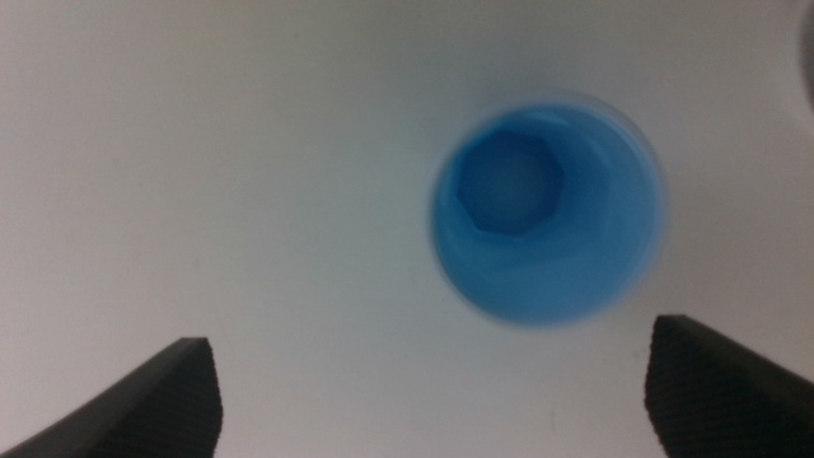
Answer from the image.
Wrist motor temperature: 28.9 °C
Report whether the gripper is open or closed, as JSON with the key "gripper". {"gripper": "open"}
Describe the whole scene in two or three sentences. A round blue container, which looks like a cup, sits on a plain, pale surface. Two dark gripper fingers reach in from the lower left and lower right corners, and part of another dark object shows at the upper right edge. The picture is somewhat blurry.
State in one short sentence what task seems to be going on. The gripper seems to be approaching a blue object, perhaps to pick it up.
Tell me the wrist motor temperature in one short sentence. The wrist motor temperature is 28.9 °C.
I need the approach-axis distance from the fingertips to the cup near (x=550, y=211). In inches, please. 4.9 inches more.
